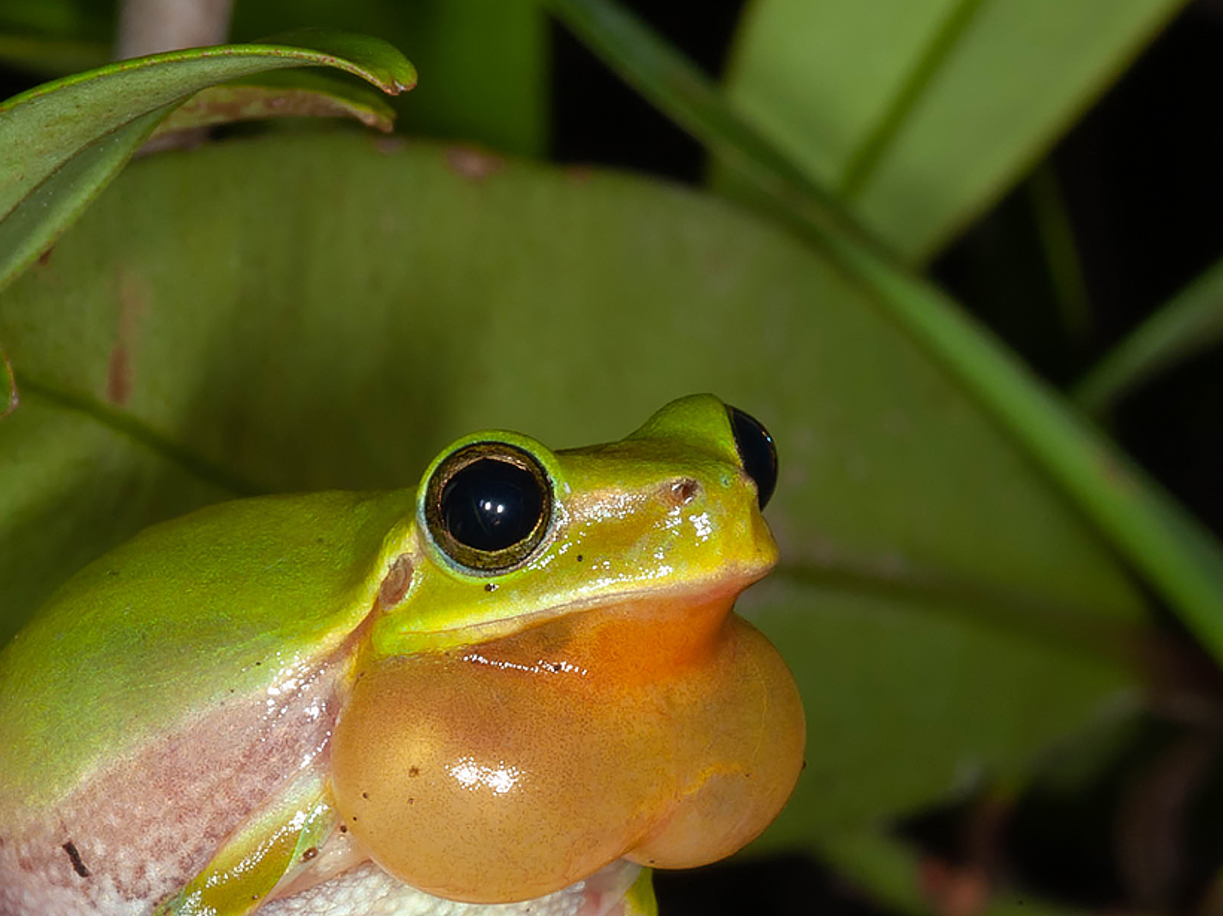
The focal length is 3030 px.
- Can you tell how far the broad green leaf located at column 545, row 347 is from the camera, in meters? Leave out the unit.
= 0.124
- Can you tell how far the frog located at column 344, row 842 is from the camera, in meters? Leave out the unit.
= 0.108
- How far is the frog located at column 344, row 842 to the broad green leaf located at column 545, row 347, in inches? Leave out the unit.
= 1.1
